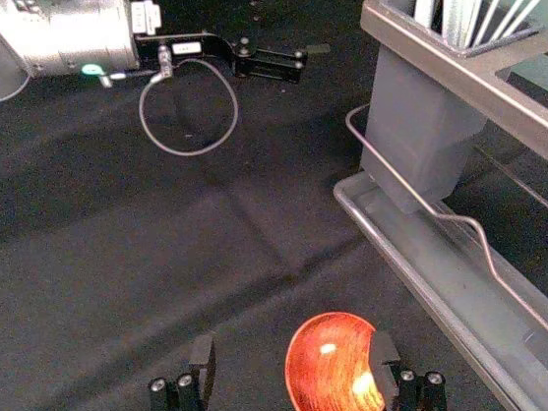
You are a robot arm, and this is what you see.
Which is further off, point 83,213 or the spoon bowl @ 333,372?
point 83,213
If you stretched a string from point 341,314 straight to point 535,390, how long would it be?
12.2 cm
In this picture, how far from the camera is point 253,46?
27.3 cm
